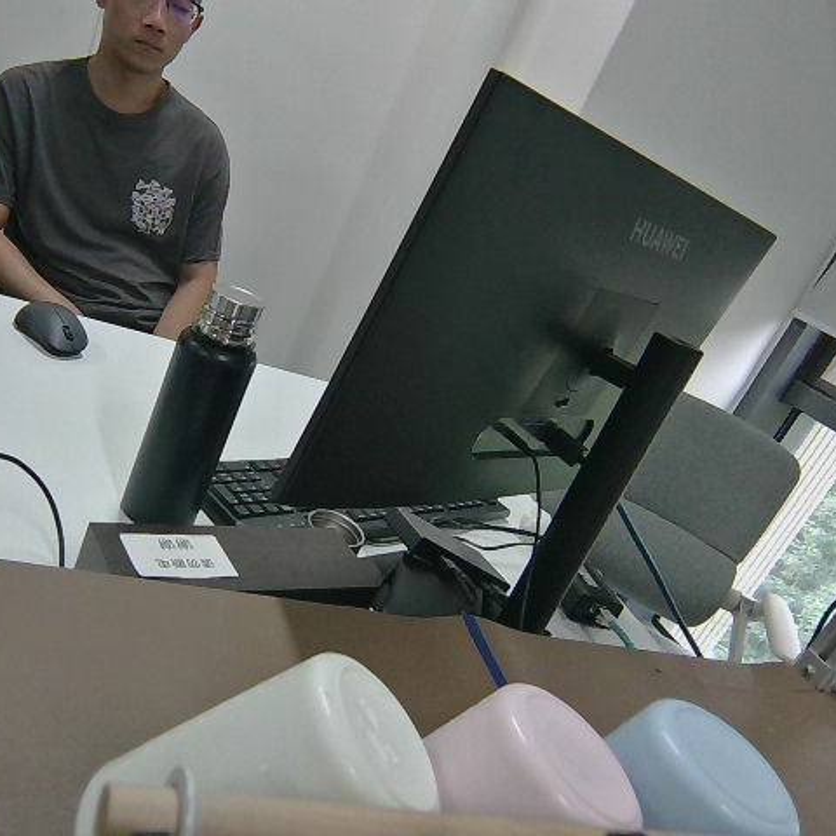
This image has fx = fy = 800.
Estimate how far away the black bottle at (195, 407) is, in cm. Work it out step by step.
Physical size ≈ 6.7 cm
Opposite edges: (158, 394), (232, 421)
Size in the image = √((232 - 158)² + (421 - 394)²) = 79 px
Distance from the camera = focal length · physical size / size in the image = 800 · 6.7 / 79 = 67.8 cm
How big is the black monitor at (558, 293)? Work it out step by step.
Physical size ≈ 30.9 cm
Opposite edges: (450, 500), (633, 151)
Size in the image = √((633 - 450)² + (500 - 151)²) = 394 px
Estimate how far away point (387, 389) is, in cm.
55.6
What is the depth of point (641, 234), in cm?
62.7
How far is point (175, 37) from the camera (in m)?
1.379
